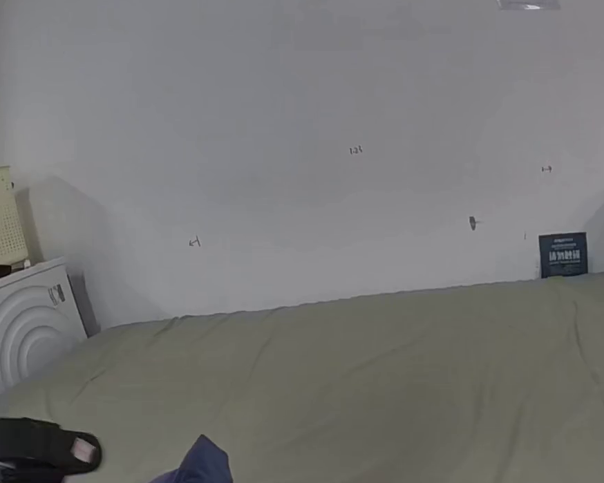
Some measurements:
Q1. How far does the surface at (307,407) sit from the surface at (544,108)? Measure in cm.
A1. 116.7 centimetres

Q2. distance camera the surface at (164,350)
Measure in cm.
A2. 102.5 centimetres

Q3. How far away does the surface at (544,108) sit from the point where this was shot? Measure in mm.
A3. 1087 millimetres

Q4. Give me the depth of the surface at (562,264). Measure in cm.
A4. 112.8 centimetres

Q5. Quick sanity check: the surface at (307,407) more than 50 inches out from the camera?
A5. no

